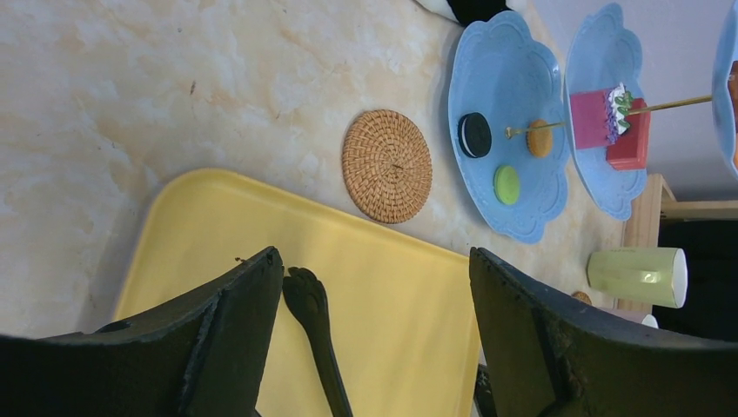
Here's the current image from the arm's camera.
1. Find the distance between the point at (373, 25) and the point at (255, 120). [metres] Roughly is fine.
0.14 metres
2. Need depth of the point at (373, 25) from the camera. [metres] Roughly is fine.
0.32 metres
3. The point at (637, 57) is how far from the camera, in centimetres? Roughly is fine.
40 centimetres
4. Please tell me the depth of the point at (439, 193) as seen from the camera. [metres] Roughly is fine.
0.37 metres
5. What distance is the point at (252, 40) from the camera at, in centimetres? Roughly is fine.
25 centimetres
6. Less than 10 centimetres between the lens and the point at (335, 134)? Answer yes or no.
no
